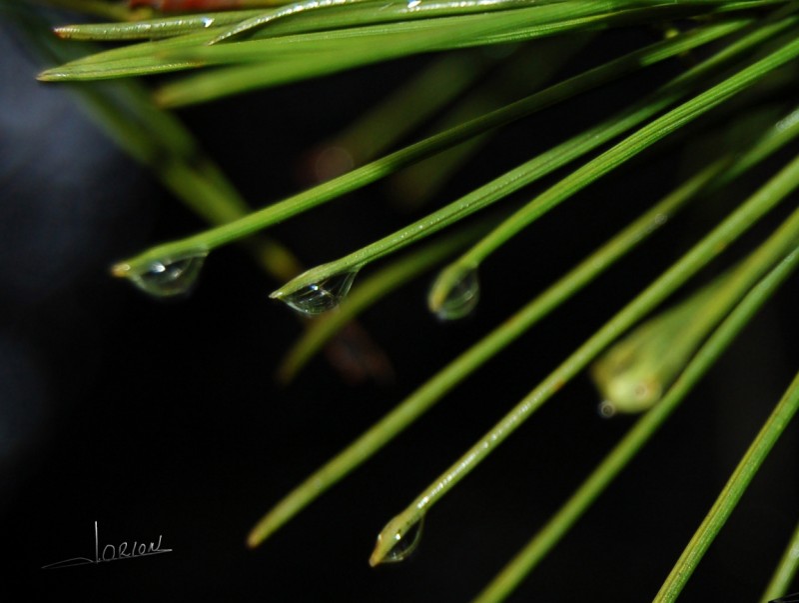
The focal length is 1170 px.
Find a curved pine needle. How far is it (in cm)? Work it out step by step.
Pixel: (425, 148)
Edges: (121, 273), (740, 23)
Apparent size = sqrt((740 - 121)**2 + (273 - 23)**2) = 668 px
True size ~ 3.0 cm
Distance from the camera = focal length * true size / apparent size = 1170 * 3.0 / 668 = 5.3 cm
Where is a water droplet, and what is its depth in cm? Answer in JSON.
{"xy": [169, 275], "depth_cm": 6.1}
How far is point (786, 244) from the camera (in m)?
0.06
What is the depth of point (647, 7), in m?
0.06
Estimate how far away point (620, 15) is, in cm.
5.5
